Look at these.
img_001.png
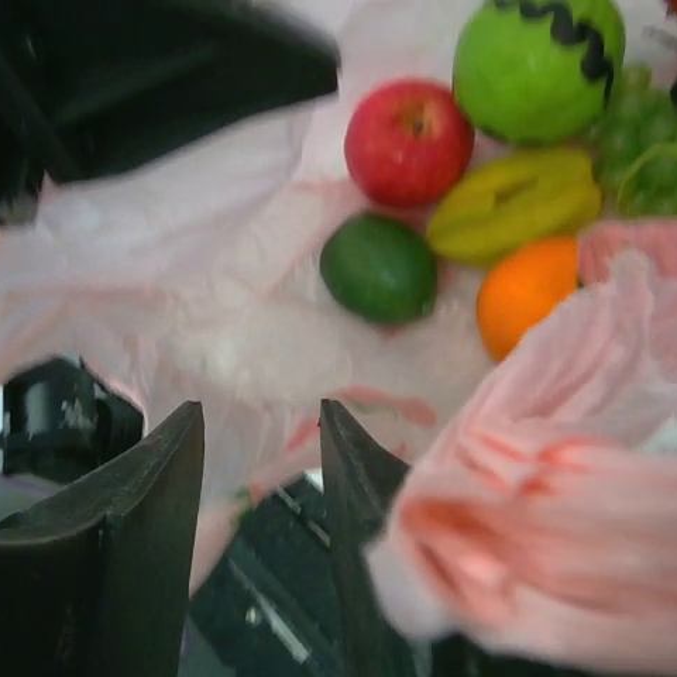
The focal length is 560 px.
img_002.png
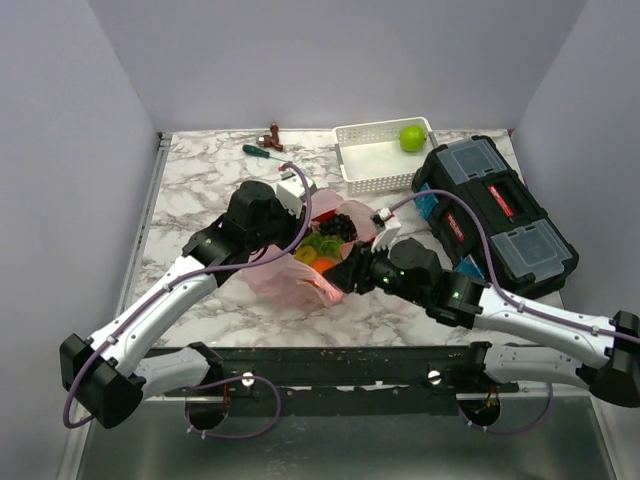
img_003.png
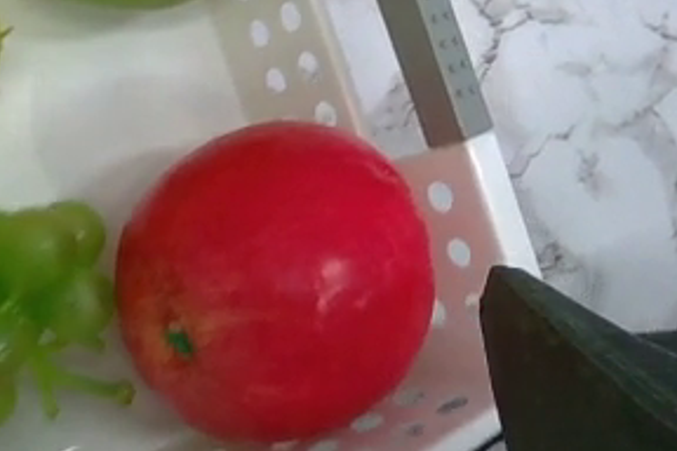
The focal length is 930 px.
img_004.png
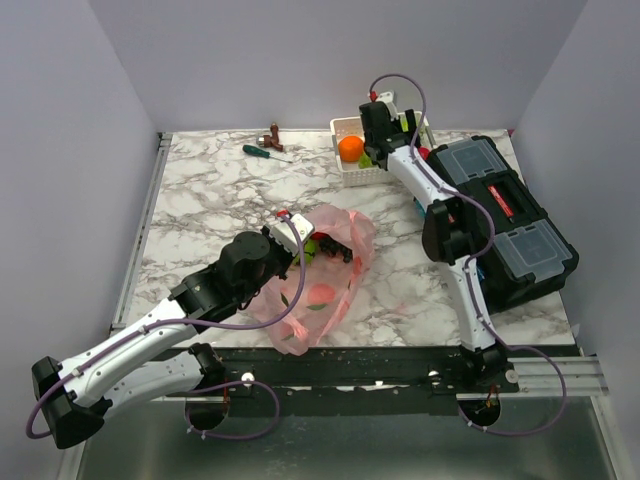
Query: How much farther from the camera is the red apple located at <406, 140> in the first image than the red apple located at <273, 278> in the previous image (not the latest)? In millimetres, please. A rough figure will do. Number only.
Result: 116
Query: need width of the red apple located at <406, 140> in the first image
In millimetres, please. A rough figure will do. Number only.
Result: 71
